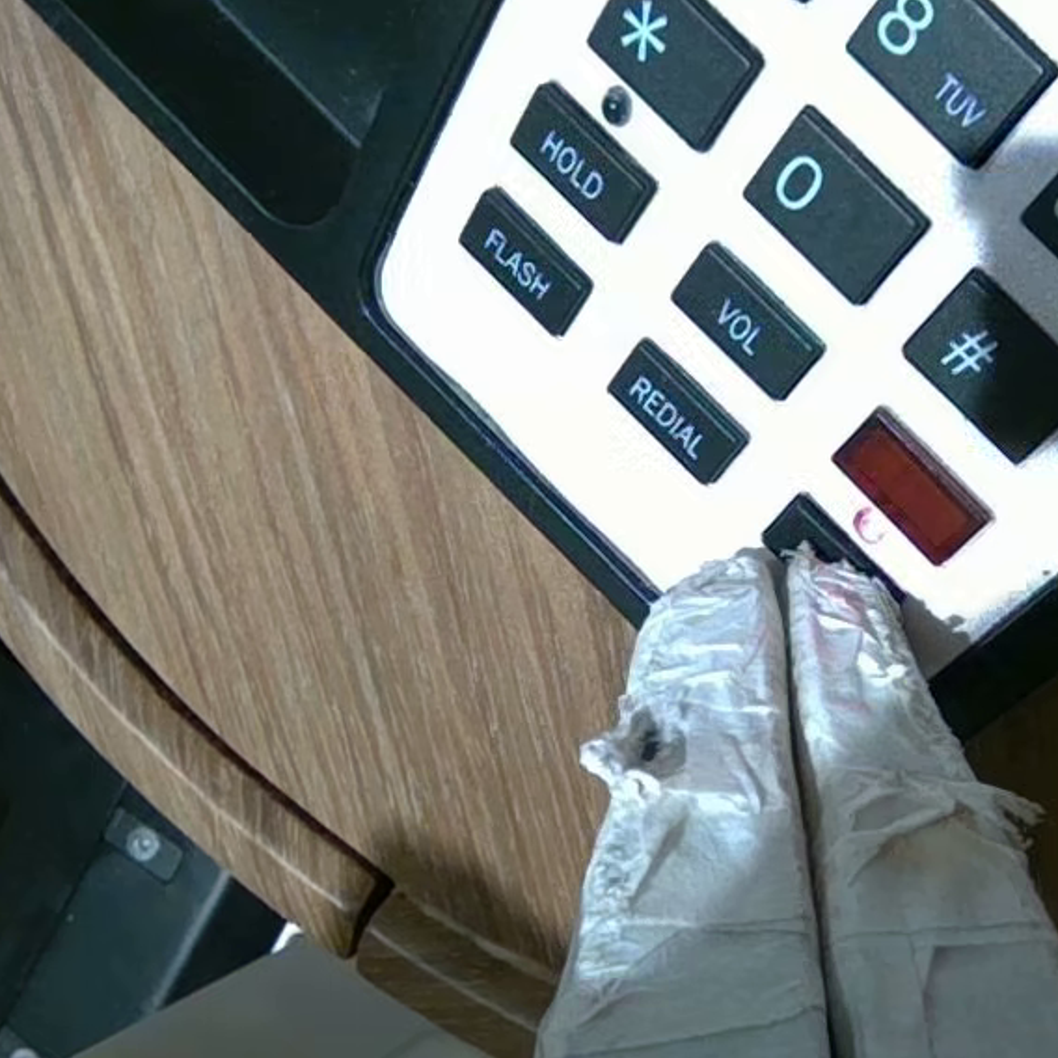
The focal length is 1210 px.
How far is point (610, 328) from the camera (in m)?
0.125
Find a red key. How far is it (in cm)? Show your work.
Pixel: (909, 488)
Edge pixels: (856, 432), (967, 543)
Apparent span = √((967 - 856)² + (543 - 432)²) = 157 px
Real span ≈ 1.5 cm
Depth = focal length · real span / apparent span = 1210 · 1.5 / 157 = 11.6 cm
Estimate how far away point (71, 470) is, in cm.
20.7
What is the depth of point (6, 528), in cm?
21.4
